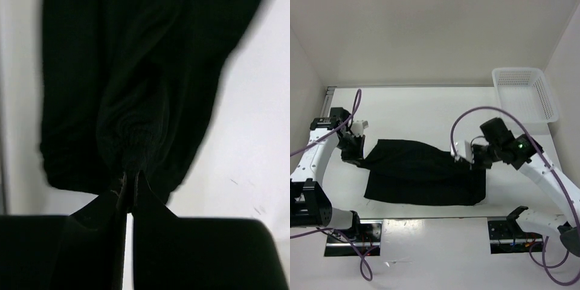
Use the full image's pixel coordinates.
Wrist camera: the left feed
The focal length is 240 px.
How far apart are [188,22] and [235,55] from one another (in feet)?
0.32

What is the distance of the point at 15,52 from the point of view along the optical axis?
0.887ft

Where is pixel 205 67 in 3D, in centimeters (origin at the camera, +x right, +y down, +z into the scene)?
(7.9, -10.3, 31.3)

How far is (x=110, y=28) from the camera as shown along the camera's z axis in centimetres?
26.8

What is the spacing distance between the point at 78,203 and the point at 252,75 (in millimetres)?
317

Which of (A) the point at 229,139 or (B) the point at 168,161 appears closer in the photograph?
(B) the point at 168,161

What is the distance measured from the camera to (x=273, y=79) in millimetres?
364

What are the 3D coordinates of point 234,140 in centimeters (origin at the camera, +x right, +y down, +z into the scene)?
(14.0, -0.7, 37.5)

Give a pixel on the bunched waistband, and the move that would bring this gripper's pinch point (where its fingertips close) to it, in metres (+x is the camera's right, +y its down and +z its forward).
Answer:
(136,139), offset (0.001, -0.023, 0.042)

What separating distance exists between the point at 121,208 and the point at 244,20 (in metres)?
0.32

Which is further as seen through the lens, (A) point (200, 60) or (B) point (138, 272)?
(A) point (200, 60)

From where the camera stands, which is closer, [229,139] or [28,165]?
[28,165]

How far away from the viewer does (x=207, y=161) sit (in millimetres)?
374

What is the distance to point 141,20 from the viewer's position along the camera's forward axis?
0.865 feet

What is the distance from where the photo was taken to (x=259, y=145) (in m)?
0.39

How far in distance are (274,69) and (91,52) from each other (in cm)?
27.4

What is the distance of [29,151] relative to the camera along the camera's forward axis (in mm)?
304

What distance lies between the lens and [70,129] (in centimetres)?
29.2
